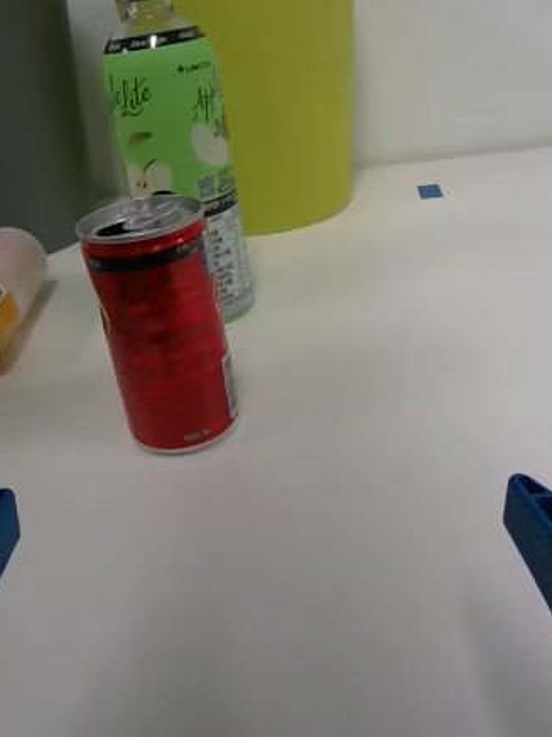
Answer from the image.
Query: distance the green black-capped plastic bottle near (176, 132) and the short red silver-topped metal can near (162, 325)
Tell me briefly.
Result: 130 mm
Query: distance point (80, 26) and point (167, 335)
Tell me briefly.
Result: 477 mm
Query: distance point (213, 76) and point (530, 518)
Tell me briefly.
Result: 289 mm
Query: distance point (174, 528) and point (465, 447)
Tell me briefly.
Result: 125 mm
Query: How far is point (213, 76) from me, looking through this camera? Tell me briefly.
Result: It's roughly 341 mm from the lens.
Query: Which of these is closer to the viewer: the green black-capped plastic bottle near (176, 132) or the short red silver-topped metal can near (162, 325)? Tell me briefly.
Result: the short red silver-topped metal can
